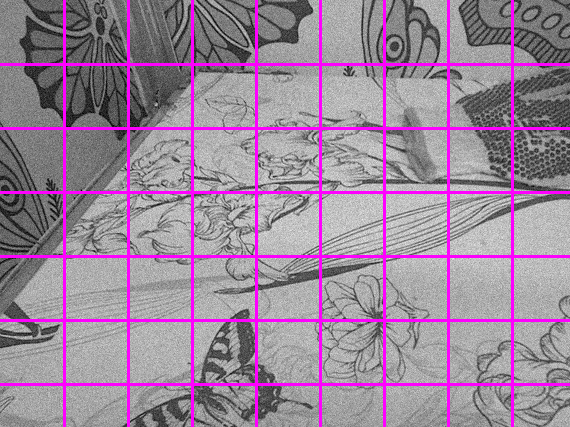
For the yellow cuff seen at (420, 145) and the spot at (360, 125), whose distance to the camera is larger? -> The spot at (360, 125), I'd say.
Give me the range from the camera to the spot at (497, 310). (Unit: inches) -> That's 8.4 in.
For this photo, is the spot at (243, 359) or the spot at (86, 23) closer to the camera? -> Pretty sure it's the spot at (243, 359).
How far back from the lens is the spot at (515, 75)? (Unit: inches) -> It's about 15.8 in away.
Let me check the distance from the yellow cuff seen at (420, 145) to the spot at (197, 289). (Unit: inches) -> The distance is about 6.7 in.
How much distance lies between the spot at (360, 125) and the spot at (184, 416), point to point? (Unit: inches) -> Best guess: 9.5 in.
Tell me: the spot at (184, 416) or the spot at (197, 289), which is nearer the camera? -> The spot at (184, 416) is in front.
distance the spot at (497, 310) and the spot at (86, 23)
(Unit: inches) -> About 15.4 in.
